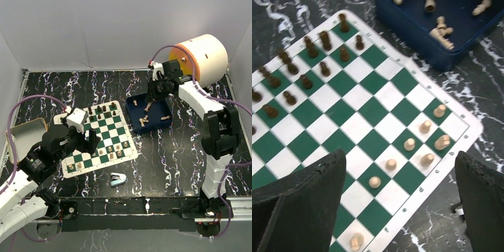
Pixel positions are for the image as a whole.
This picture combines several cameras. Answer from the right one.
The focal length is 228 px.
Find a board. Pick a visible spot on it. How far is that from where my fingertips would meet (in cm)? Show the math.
Where the fingertips would meet: pixel (399, 155), depth ≈ 14.9 cm
Board: pixel (342, 126), depth ≈ 35.0 cm
Ahead = object depth − fingertip depth = 35.0 − 14.9 = 20.1 cm
Right of the fingertips ≈ -9.1 cm
Down from the fingertips ≈ -2.1 cm
Straight-line distance = √(ahead² + right² + down²) = √(20.1² + (-9.1)² + (-2.1)²) = 22.2 cm
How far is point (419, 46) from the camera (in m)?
0.386
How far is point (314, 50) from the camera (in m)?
0.372
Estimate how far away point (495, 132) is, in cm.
37.5
